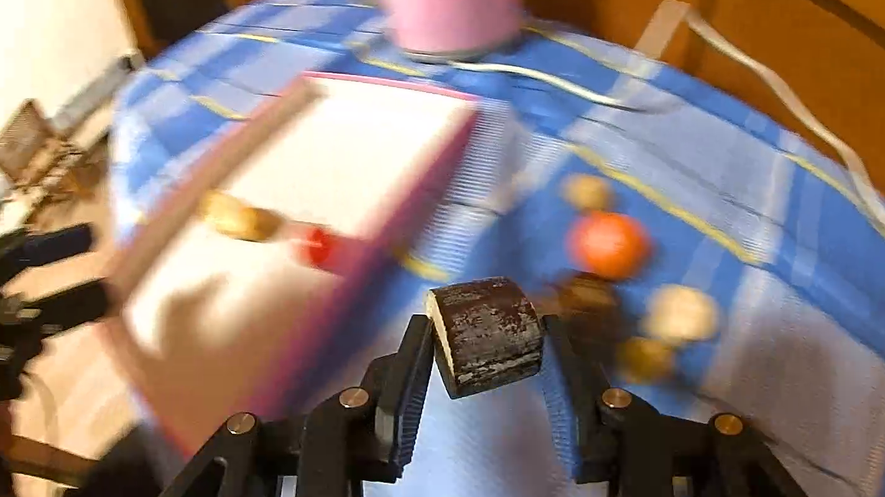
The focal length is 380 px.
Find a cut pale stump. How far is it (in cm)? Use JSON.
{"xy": [490, 340], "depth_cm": 11.5}
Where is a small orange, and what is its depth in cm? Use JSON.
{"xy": [607, 245], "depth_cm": 19.4}
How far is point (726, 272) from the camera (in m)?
0.214
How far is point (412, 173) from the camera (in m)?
0.231
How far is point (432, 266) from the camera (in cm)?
21.8
